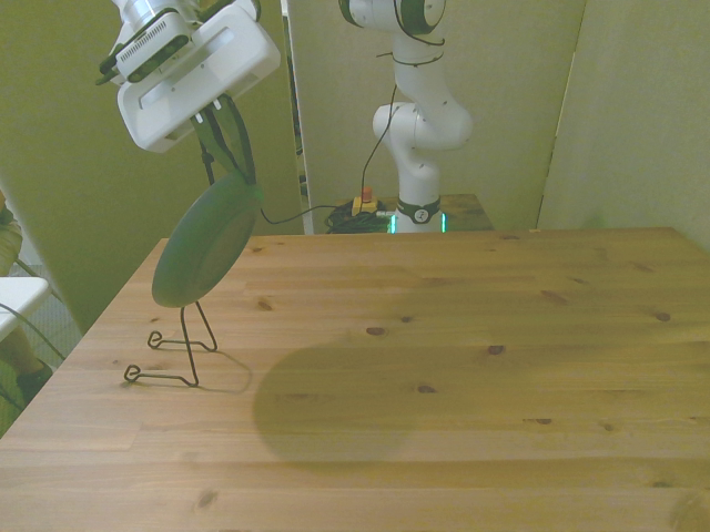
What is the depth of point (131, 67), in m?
0.482
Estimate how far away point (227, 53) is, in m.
0.462
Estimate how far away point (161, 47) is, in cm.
46.7
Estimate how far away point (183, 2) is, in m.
0.465
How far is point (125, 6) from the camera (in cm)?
46.3
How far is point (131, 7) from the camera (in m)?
0.457
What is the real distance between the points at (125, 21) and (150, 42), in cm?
3.9
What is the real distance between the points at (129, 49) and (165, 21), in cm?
5.6
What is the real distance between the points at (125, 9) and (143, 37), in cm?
3.6
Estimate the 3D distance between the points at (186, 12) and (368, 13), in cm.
45.3
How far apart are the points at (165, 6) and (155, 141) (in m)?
0.142
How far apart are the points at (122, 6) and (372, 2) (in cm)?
47.7
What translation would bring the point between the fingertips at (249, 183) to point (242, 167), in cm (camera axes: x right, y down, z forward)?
-0.4, -1.5, -1.2
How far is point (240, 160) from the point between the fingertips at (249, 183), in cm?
2.8
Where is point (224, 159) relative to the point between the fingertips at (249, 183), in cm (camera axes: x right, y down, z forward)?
-2.6, -2.6, -0.8
